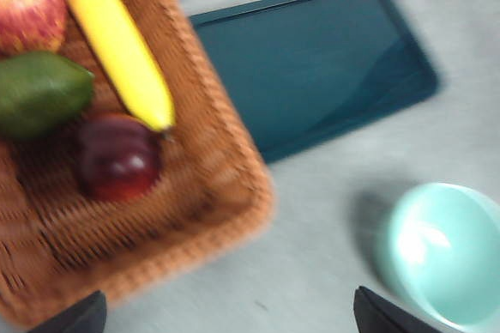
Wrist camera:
Does the banana located at column 123, row 59 lie left or right of the jaws? left
how far is the green fruit located at column 30, row 92 away from the gripper tips
Measure in cm. Round it. Leave out the unit. 23
Relative to the gripper, how far over to the left or right is the plum located at column 117, row 158? Measure in cm. Round it. left by 8
Question for the scene: gripper goes 30 cm ahead in its facing direction — is the plum located at column 117, row 158 still beyond it? Reply YES or NO. NO
How far is the banana located at column 123, row 59 beyond where the jaws currently end, along the gripper axis? Measure in cm. Round it. Leave out the unit. 22
